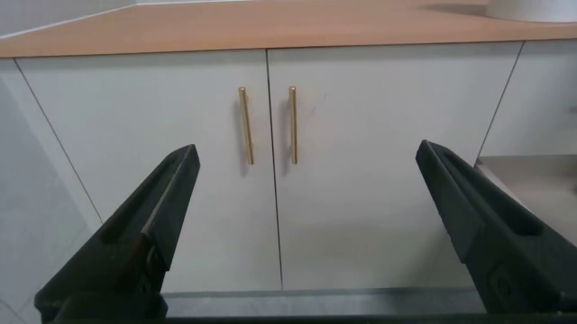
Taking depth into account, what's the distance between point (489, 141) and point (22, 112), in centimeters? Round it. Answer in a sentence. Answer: distance from point (489, 141) to point (22, 112) is roughly 80 cm
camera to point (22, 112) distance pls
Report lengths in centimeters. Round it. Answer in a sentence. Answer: The camera sees point (22, 112) at a depth of 48 cm.
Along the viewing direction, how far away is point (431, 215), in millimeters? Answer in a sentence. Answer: The camera is separated from point (431, 215) by 630 mm.
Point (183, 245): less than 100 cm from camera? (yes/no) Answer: Yes
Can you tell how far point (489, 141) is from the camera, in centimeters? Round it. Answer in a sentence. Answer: Point (489, 141) has a depth from the camera of 53 cm.
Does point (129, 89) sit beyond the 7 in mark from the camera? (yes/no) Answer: Yes
